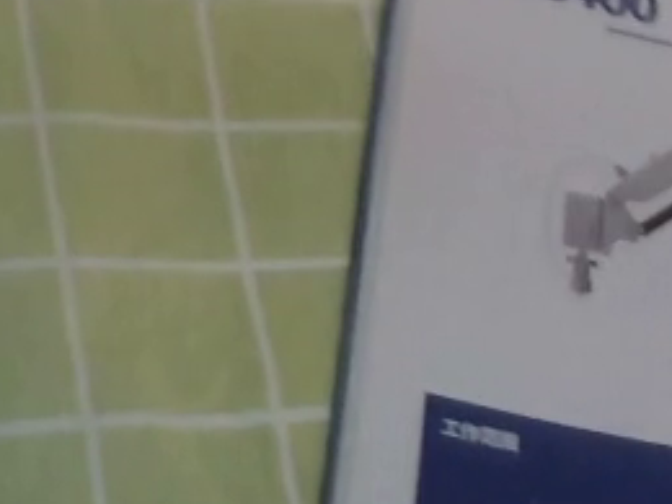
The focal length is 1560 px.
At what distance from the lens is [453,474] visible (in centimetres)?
39.1

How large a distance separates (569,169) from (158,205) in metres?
0.119

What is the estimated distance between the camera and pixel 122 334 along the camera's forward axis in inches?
15.43

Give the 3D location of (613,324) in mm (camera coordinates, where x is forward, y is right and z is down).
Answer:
(440, 76, 20)

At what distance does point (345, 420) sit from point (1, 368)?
0.289ft

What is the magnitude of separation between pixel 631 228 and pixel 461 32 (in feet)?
0.245

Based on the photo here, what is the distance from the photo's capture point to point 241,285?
413mm

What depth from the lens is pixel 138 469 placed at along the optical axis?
0.374 m

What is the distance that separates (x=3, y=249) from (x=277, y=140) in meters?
0.089

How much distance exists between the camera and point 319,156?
444mm

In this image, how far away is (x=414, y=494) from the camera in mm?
388

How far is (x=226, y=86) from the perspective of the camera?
1.460 feet

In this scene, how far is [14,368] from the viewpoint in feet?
1.234

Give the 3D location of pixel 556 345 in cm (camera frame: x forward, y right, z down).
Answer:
(42.5, 5.9, 2.5)

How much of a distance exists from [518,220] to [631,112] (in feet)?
0.187

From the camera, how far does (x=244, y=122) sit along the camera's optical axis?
1.447 ft

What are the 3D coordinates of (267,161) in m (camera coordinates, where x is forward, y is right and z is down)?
(0.437, -0.019, -0.025)

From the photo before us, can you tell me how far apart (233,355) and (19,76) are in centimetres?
9.7
